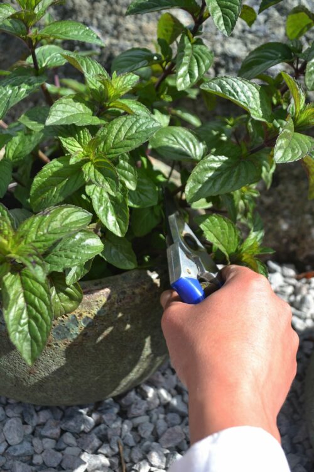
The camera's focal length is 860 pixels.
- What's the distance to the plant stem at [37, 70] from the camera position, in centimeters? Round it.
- 65 cm.
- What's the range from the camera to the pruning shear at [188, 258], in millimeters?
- 638 mm.
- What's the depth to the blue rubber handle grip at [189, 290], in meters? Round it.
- 0.61 m.
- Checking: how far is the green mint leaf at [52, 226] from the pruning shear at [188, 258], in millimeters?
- 119 mm.
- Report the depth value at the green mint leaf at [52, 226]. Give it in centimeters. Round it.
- 57 cm.
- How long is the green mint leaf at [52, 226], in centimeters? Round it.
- 5 cm.
